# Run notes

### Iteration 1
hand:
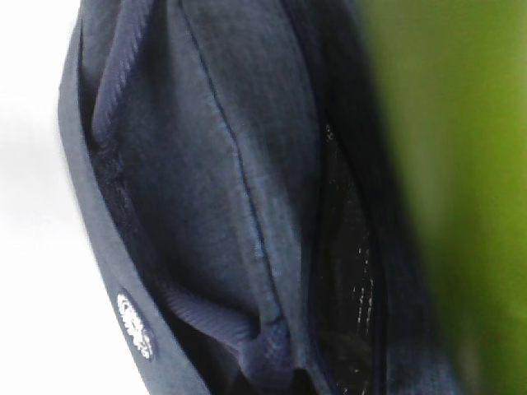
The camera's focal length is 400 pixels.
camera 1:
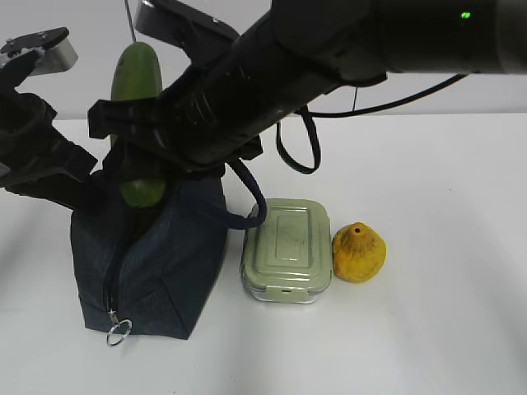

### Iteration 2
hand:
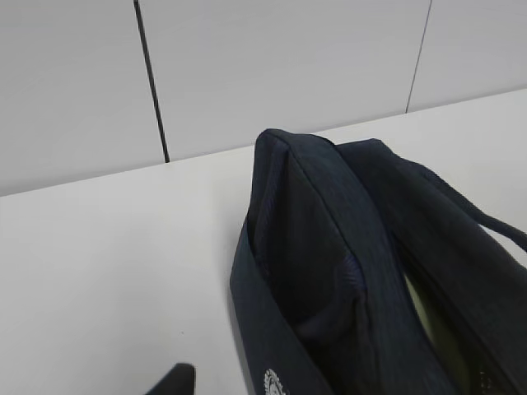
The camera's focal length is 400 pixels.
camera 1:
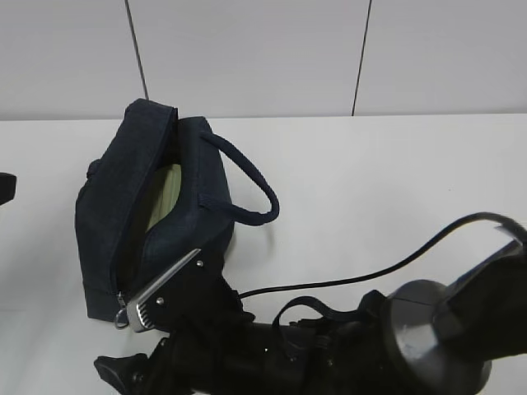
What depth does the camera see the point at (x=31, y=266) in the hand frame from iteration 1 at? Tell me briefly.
The depth is 258 millimeters.
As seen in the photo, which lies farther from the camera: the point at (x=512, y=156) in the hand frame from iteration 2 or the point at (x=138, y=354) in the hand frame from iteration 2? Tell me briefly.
the point at (x=512, y=156) in the hand frame from iteration 2
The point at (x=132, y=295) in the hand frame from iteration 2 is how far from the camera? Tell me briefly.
Its depth is about 398 millimeters.
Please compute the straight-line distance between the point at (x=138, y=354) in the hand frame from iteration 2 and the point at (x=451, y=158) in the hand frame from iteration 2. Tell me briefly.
It comes to 460 millimeters.
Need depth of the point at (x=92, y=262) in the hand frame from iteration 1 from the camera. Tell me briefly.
Somewhere near 269 millimeters.
